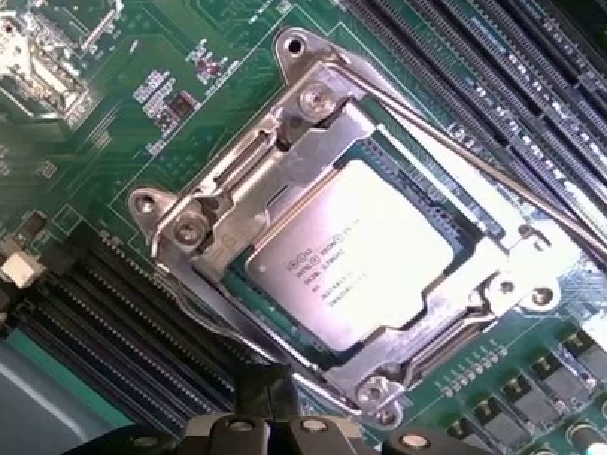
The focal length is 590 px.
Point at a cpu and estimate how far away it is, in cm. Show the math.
Position in the image: (369, 272)
Endpoints: (298, 320), (412, 203)
Size in the image = sqrt((412 - 298)^2 + (320 - 203)^2) = 163 px
Real size ≈ 4.3 cm
Depth = focal length * real size / size in the image = 590 * 4.3 / 163 = 15.6 cm
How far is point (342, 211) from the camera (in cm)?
14.8
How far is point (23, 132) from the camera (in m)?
0.156
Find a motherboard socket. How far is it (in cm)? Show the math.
Position in the image: (346, 233)
Endpoints: (238, 138), (460, 345)
Size in the image = sqrt((460 - 238)^2 + (345 - 138)^2) = 304 px
Real size ≈ 8.3 cm
Depth = focal length * real size / size in the image = 590 * 8.3 / 304 = 16.1 cm
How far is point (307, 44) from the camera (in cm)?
14.2
